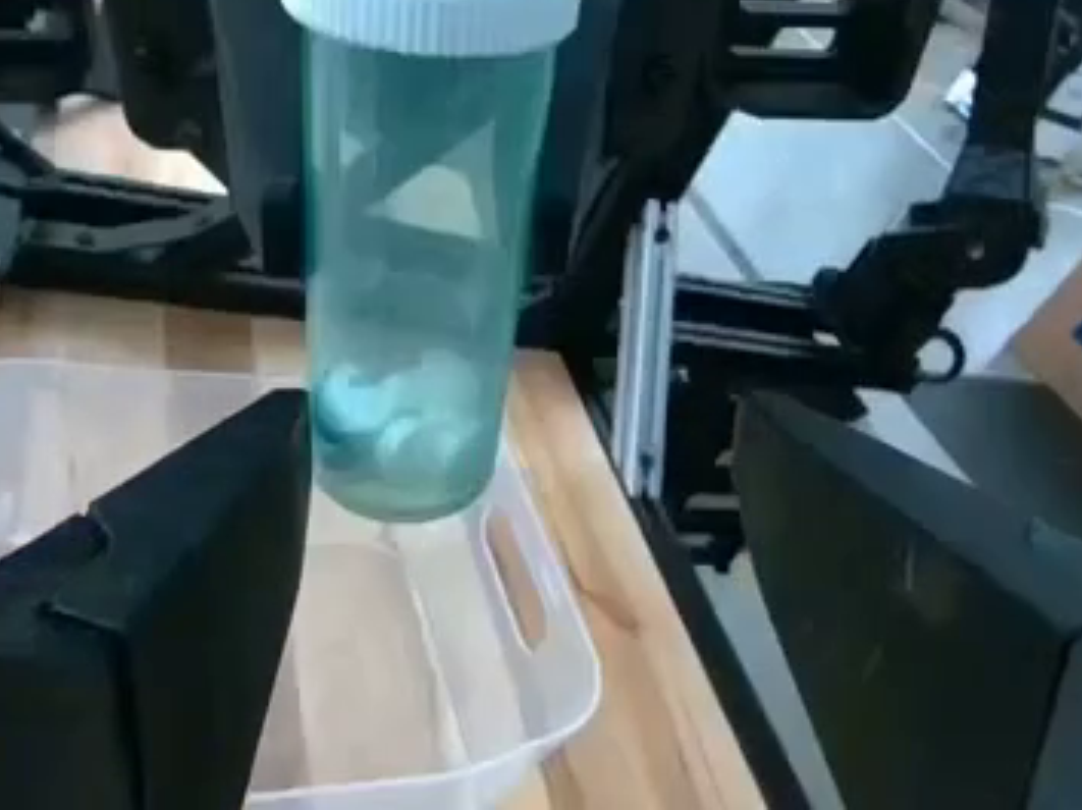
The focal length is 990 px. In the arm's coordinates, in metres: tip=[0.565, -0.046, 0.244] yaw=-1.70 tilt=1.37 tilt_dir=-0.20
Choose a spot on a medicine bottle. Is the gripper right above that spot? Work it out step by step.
Medicine bottle: at (423, 197)
Going straight down, the gripper lands: below the image
Error right in the image ≈ -0.021 m
Error up in the image ≈ 0.002 m
Image right, in the arm's axes = (cos(yaw), sin(yaw)) = (cos(-1.70), sin(-1.70)) = (-0.129, -0.992)
Image up, in the arm's axes = (-sin(yaw), cos(yaw)) = (0.992, -0.129)
Move = error right × image right + error up × image up = -0.021 × (-0.129, -0.992) + 0.002 × (0.992, -0.129) = (0.005, 0.021) m
Target = tip + move = (0.565, -0.046) + (0.005, 0.021) = (0.570, -0.025) m
Length of the move = √(0.005² + 0.021²) = 0.022 m
Lined up (within 0.02 m)? 0.022 ≥ 0.02, so no
